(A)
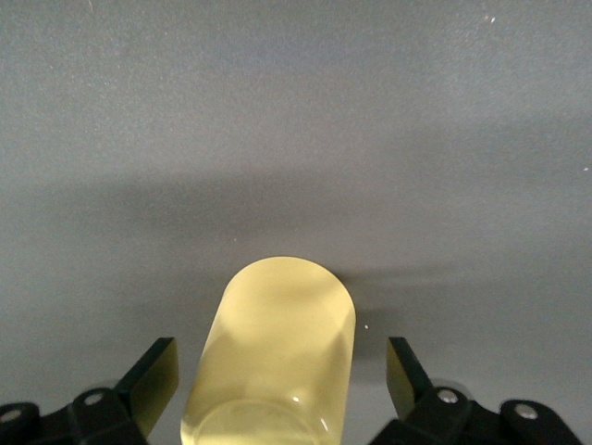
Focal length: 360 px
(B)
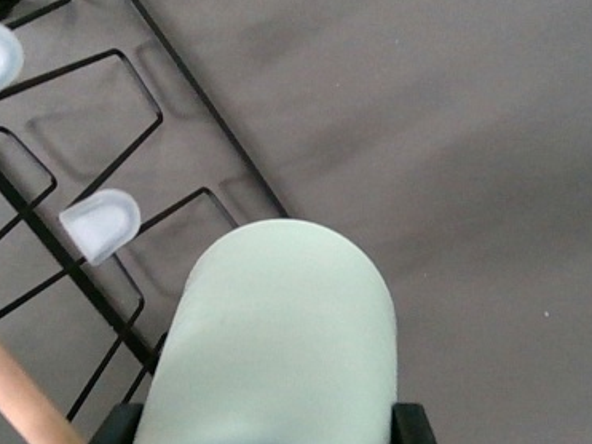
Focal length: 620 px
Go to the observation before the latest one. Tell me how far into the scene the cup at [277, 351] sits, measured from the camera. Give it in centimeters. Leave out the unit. 12.7
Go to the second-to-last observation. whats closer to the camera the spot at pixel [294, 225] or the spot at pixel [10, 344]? spot at pixel [294, 225]
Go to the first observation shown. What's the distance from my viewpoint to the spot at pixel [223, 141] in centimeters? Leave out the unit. 16.7
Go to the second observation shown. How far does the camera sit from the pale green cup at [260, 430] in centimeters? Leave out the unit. 12.0
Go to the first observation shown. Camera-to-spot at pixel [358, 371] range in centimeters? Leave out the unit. 20.2
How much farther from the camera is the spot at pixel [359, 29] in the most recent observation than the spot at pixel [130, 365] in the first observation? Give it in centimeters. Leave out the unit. 11.3
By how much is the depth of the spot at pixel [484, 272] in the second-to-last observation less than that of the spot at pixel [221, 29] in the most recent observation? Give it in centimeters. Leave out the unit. 14.6
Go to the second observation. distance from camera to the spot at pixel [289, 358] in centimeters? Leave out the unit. 13.7
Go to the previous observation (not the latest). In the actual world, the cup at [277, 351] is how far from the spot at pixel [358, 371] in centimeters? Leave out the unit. 9.4
